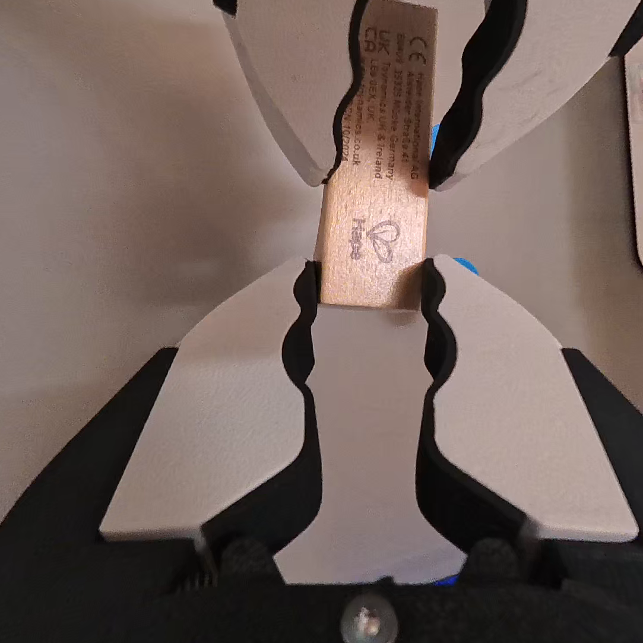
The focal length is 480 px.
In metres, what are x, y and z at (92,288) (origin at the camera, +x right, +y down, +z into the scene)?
(-0.124, -0.020, 0.279)

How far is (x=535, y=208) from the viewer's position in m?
0.34

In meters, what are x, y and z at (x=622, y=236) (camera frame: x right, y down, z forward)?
(0.245, -0.070, 0.359)

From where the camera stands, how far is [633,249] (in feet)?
1.19

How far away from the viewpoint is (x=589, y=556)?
0.06 metres

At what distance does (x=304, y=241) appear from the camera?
303 millimetres

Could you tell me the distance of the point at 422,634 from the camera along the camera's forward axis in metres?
0.05

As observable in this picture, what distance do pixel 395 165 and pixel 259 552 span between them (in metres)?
0.10

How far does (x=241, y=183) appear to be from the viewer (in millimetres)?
291

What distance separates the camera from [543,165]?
0.34 meters

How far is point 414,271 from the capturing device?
13.2 centimetres

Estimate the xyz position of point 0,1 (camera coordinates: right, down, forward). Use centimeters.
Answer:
(-16.3, -16.7, 25.5)

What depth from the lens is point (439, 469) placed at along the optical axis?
2.80 inches
